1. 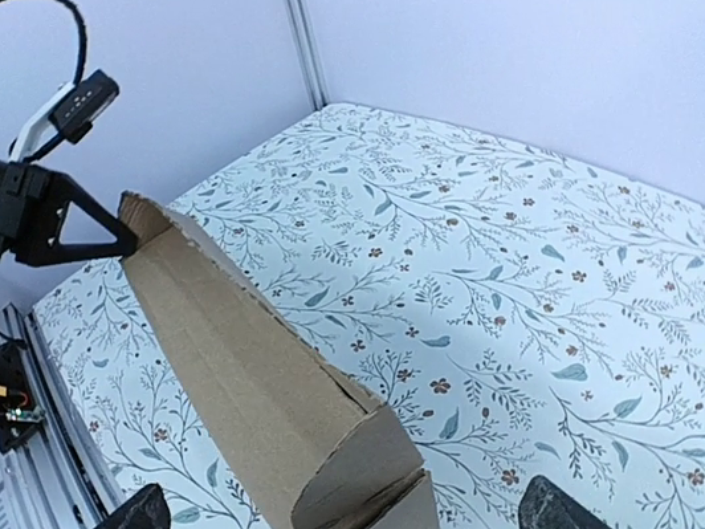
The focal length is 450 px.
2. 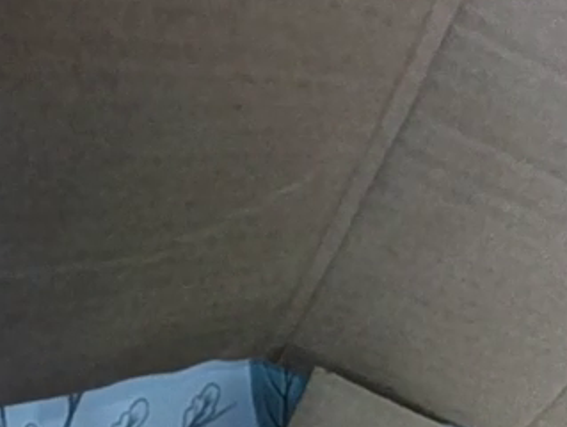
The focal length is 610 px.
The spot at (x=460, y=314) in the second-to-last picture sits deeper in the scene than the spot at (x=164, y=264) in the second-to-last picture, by 150 millimeters.
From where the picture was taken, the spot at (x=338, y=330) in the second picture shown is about 113 millimeters away.
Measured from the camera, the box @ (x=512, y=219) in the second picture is 93 millimeters away.
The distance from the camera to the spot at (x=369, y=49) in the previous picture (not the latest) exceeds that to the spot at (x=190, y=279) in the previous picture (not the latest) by 492 millimeters.
